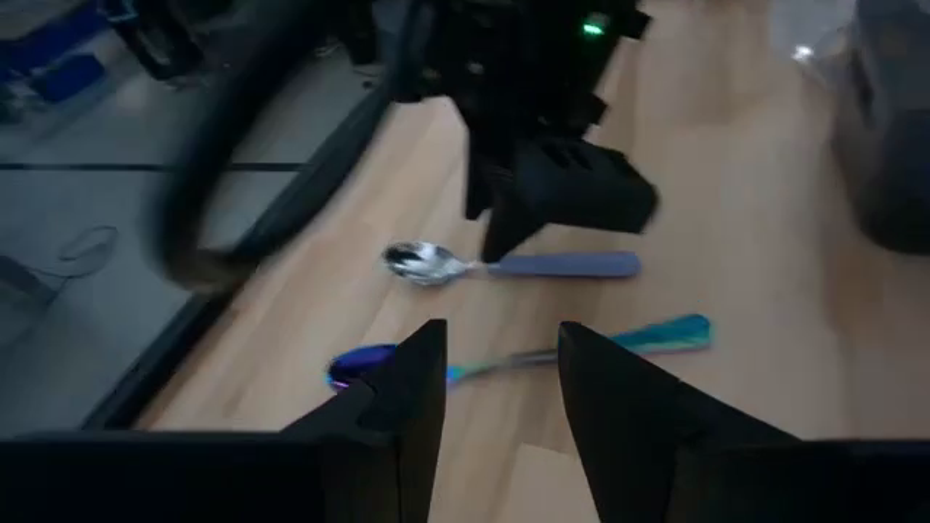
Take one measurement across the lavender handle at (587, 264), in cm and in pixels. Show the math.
Actual span ≈ 9.2 cm
Edges: (490, 264), (640, 264)
Span in the image = 640 - 490 = 150 px
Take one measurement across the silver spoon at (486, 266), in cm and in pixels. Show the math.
Actual span ≈ 16.4 cm
Edges: (383, 261), (636, 274)
Span in the image = √((636 - 383)² + (274 - 261)²) = 253 px
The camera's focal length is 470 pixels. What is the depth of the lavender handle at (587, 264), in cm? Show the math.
Depth = focal length × actual span / span in the image = 470 × 9.2 / 150 = 28.8 cm
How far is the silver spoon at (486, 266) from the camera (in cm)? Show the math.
Depth = focal length × actual span / span in the image = 470 × 16.4 / 253 = 30.5 cm
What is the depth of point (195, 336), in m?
0.34
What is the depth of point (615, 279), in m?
0.28
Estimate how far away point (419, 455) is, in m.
0.07
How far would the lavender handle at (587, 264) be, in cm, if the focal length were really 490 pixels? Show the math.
Depth = focal length × actual span / span in the image = 490 × 9.2 / 150 = 30.1 cm
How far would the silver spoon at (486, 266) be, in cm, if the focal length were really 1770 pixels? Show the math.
Depth = focal length × actual span / span in the image = 1770 × 16.4 / 253 = 114.7 cm
